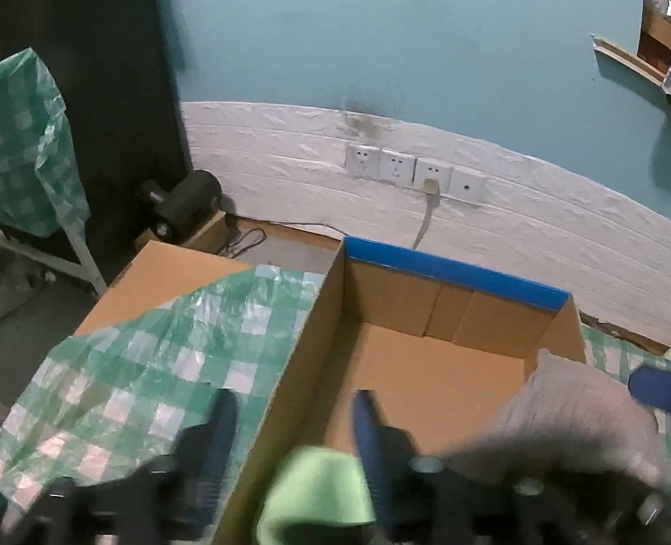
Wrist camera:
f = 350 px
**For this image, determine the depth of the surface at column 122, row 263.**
It's 85 centimeters away.

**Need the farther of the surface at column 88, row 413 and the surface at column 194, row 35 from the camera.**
The surface at column 194, row 35 is the more distant one.

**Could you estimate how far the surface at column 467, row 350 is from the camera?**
The depth is 36 centimeters.

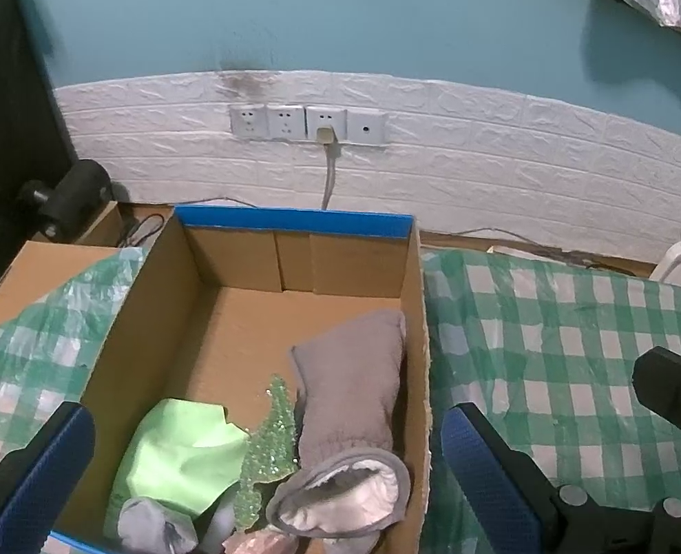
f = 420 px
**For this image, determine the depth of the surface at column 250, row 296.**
It's 44 centimeters away.

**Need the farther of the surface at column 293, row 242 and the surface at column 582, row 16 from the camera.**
The surface at column 582, row 16 is the more distant one.

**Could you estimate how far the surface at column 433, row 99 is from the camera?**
The depth is 78 centimeters.

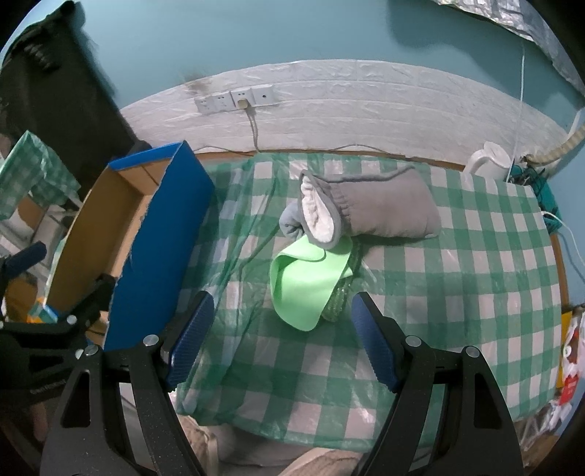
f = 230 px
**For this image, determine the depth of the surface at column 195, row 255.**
It's 32 centimeters away.

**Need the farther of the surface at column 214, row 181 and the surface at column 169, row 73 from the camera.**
The surface at column 169, row 73 is the more distant one.

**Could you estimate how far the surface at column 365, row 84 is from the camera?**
The depth is 57 centimeters.

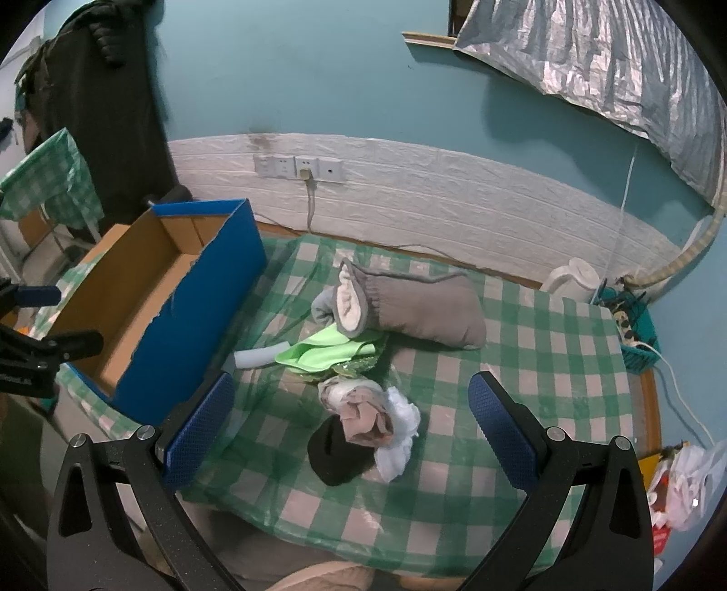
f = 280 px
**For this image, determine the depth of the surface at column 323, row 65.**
It's 58 centimeters away.

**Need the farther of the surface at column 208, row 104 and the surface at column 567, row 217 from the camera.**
The surface at column 208, row 104 is the more distant one.

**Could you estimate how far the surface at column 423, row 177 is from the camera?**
The depth is 75 centimeters.

